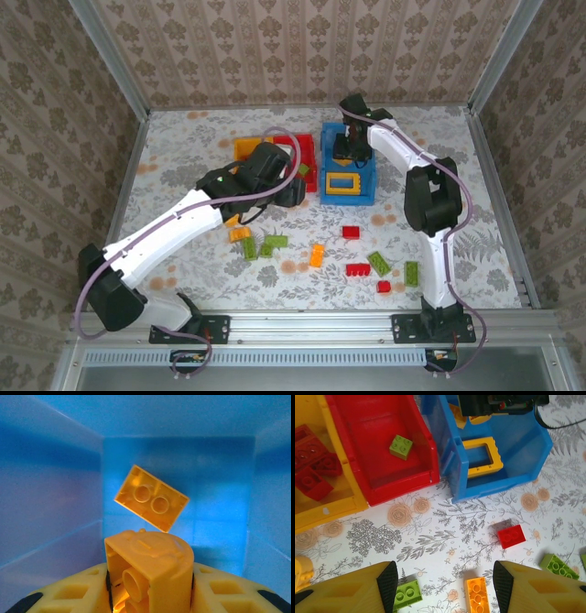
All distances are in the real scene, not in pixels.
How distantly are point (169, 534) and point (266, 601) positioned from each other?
4.2 centimetres

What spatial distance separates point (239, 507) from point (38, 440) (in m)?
0.14

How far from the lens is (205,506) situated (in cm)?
14.7

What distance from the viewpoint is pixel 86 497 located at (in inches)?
5.44

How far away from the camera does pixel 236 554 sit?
0.485 ft

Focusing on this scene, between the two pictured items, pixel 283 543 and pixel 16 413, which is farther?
pixel 283 543

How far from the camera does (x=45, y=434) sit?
3.67 inches

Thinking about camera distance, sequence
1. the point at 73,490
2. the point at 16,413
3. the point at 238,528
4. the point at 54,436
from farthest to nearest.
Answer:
the point at 238,528
the point at 73,490
the point at 54,436
the point at 16,413

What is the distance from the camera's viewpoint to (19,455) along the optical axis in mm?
80

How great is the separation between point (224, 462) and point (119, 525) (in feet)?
0.34

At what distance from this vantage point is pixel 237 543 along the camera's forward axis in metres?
0.15

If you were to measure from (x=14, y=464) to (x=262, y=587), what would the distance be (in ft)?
0.37

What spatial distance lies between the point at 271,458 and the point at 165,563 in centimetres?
10.2

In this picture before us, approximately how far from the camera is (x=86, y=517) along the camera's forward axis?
0.14 meters

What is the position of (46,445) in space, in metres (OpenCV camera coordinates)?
(-0.054, -0.031, 0.095)

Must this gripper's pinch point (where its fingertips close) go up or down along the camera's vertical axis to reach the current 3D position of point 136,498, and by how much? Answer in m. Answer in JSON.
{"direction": "up", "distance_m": 0.040}

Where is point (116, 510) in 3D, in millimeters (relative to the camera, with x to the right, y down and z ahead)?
(-27, 7, 162)

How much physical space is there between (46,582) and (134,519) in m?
0.08

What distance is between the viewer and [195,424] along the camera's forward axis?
0.12 metres

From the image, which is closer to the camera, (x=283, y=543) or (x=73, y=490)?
(x=283, y=543)

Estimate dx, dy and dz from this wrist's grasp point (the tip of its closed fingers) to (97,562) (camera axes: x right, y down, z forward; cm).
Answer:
(-4.6, 1.8, 6.7)

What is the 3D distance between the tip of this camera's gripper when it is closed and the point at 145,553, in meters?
0.03

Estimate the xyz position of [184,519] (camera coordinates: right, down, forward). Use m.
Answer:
(0.032, 0.014, 0.152)

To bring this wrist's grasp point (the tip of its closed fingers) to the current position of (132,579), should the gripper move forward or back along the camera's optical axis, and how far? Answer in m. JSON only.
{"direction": "back", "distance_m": 0.021}

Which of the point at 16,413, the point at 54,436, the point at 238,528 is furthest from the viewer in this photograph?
the point at 238,528

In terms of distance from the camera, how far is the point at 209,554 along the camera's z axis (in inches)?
5.98

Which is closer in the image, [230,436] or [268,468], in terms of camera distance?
[268,468]
